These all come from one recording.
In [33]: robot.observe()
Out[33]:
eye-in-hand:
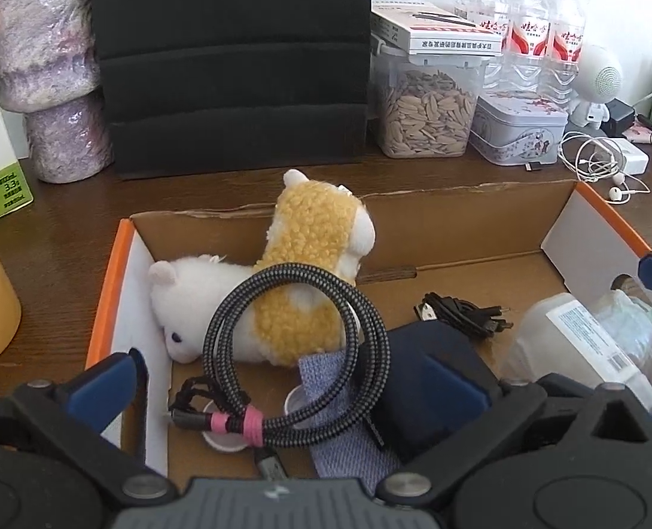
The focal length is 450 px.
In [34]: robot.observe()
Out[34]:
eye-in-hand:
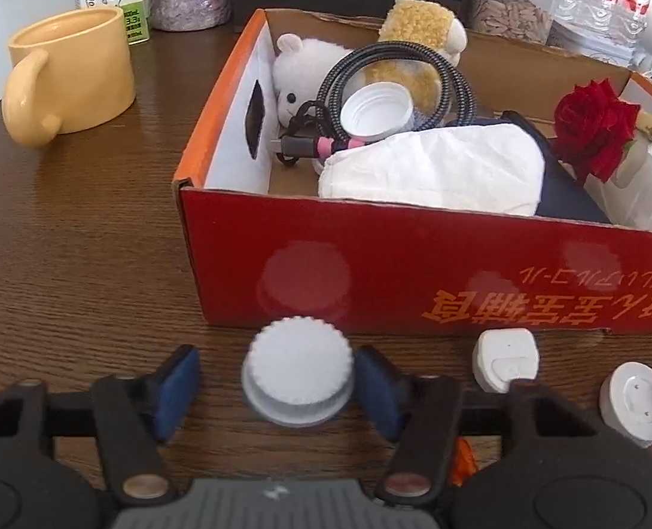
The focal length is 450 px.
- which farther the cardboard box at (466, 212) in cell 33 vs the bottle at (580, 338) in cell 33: The cardboard box
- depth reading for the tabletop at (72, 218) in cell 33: 14.5 inches
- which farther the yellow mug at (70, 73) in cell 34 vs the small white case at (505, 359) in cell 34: The yellow mug
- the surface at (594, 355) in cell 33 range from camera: 7.3 inches
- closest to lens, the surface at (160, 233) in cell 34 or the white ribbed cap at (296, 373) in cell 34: The white ribbed cap at (296, 373) in cell 34
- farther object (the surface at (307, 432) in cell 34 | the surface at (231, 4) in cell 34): The surface at (231, 4) in cell 34
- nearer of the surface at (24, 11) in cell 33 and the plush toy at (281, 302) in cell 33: The plush toy at (281, 302) in cell 33
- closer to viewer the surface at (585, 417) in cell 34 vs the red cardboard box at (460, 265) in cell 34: The surface at (585, 417) in cell 34
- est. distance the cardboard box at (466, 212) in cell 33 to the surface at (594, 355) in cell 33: 5.7 inches
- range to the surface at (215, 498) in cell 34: 2.2 inches
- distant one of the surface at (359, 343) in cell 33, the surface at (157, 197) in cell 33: The surface at (157, 197) in cell 33
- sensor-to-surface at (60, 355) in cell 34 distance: 6.4 inches
